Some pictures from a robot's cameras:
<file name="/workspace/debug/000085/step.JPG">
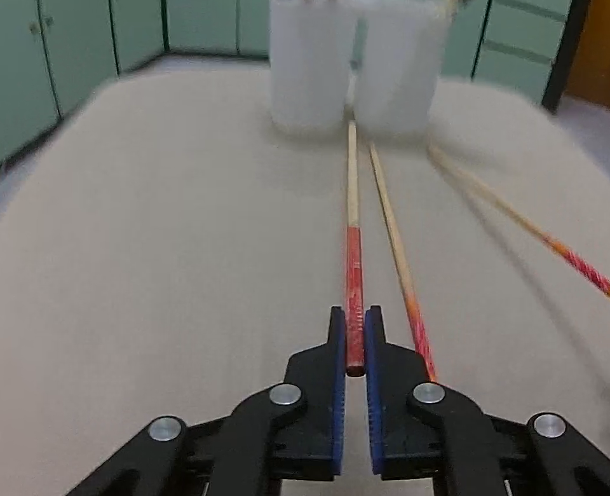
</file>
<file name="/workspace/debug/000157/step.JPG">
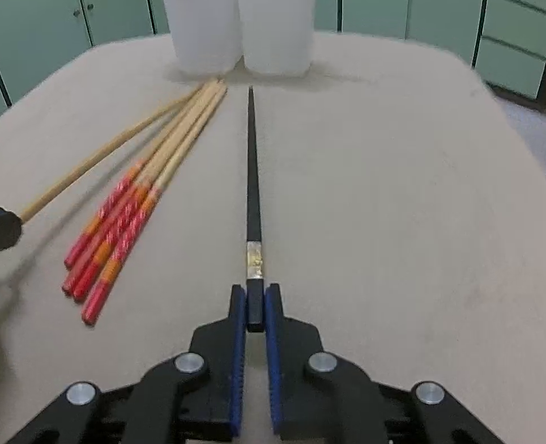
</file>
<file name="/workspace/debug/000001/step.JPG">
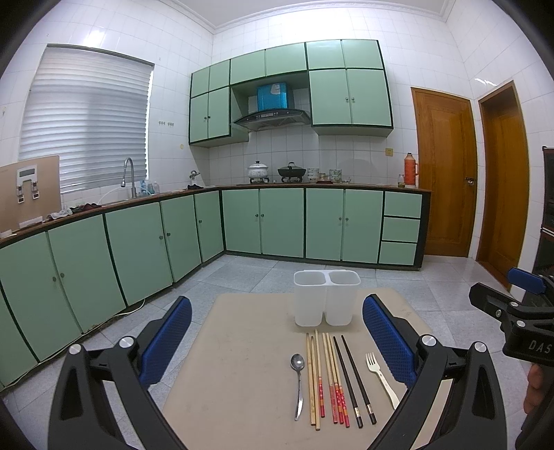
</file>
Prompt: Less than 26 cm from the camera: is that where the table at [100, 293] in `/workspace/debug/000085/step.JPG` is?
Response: yep

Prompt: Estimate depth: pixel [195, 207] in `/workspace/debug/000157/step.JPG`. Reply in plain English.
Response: In camera coordinates, pixel [195, 207] in `/workspace/debug/000157/step.JPG` has a depth of 19.3 cm.

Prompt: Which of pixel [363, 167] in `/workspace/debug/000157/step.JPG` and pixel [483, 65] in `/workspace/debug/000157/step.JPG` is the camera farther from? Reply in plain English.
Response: Out of pixel [363, 167] in `/workspace/debug/000157/step.JPG` and pixel [483, 65] in `/workspace/debug/000157/step.JPG`, the one further from the camera is pixel [483, 65] in `/workspace/debug/000157/step.JPG`.

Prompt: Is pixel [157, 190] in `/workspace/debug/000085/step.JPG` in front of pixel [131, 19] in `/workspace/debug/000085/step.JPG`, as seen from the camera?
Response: yep

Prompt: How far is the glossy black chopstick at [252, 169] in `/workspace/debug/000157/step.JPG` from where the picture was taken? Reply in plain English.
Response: The scene depth at the glossy black chopstick at [252, 169] in `/workspace/debug/000157/step.JPG` is 19.6 cm.

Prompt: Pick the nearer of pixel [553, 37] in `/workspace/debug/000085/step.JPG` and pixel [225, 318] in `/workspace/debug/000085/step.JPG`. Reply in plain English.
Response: Of pixel [553, 37] in `/workspace/debug/000085/step.JPG` and pixel [225, 318] in `/workspace/debug/000085/step.JPG`, the one in front from the camera's view is pixel [225, 318] in `/workspace/debug/000085/step.JPG`.

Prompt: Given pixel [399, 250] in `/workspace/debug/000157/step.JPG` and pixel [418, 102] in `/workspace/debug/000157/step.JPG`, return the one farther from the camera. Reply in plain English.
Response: Comparing pixel [418, 102] in `/workspace/debug/000157/step.JPG` and pixel [399, 250] in `/workspace/debug/000157/step.JPG`, the more distant object is pixel [418, 102] in `/workspace/debug/000157/step.JPG`.

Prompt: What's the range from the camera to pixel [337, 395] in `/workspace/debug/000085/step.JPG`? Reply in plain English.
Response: The picture puts pixel [337, 395] in `/workspace/debug/000085/step.JPG` at a depth of 8.1 cm.

